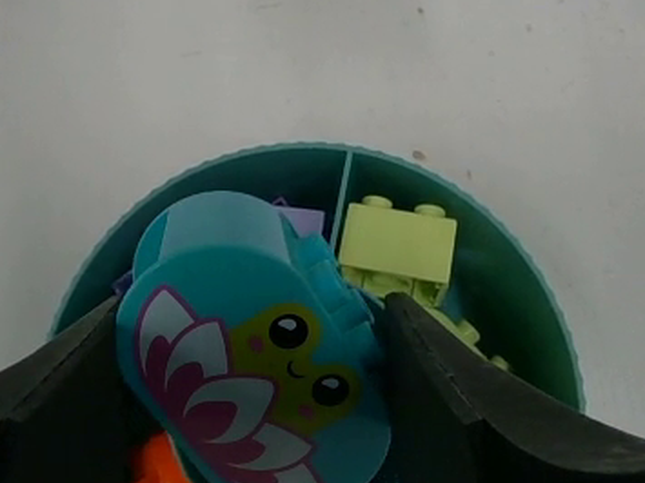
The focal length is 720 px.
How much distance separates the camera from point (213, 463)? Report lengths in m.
0.138 m
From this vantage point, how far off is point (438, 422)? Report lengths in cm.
9.5 cm
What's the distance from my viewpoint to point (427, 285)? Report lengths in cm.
21.2 cm
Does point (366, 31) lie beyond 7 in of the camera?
yes
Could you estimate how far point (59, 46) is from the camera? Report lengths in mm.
329 mm
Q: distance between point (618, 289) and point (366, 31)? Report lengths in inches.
6.1 in
